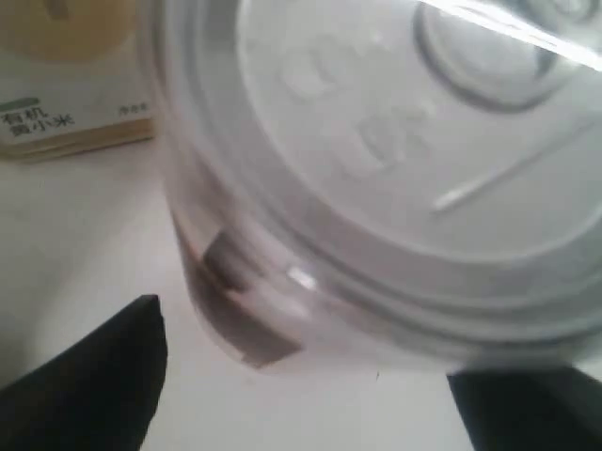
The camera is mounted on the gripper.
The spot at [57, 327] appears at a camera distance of 14.4 cm.
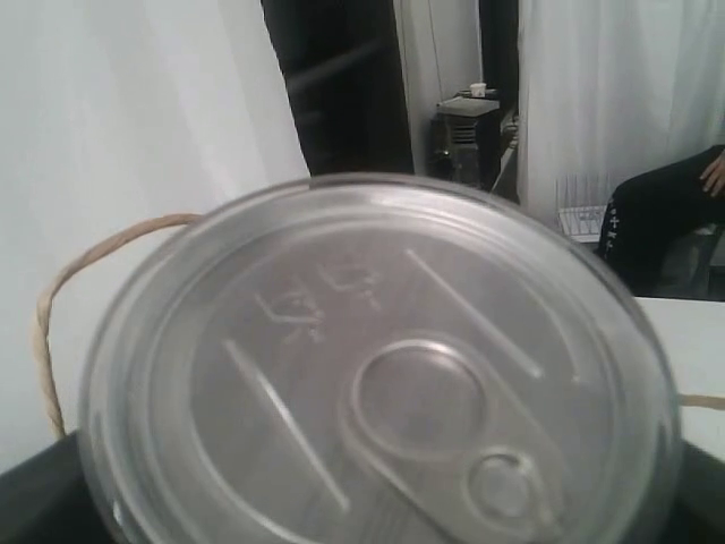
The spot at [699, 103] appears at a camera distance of 185.6 cm.
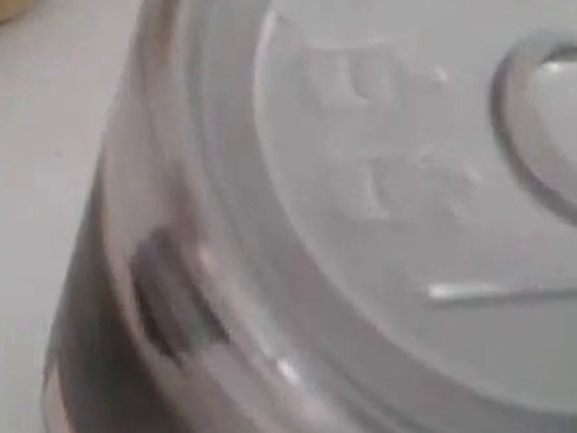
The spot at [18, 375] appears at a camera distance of 18.0 cm.
